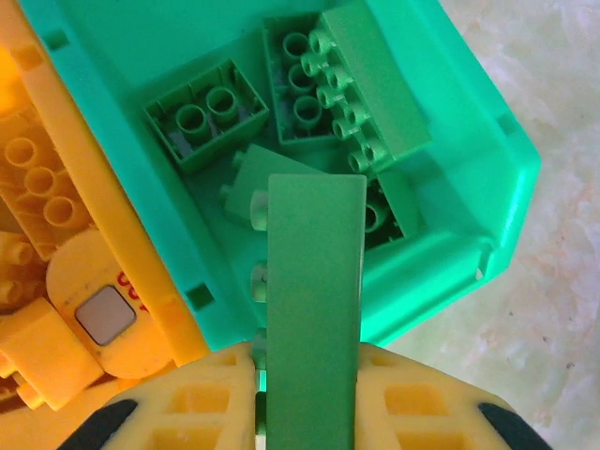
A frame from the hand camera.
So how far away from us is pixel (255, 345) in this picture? ~8.4cm.
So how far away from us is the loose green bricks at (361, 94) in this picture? ~14.0cm.
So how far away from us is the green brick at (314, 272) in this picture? ~7.0cm.
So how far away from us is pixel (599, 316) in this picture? ~19.9cm.
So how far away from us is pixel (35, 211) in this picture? ~16.1cm.
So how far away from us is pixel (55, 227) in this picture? ~16.0cm.
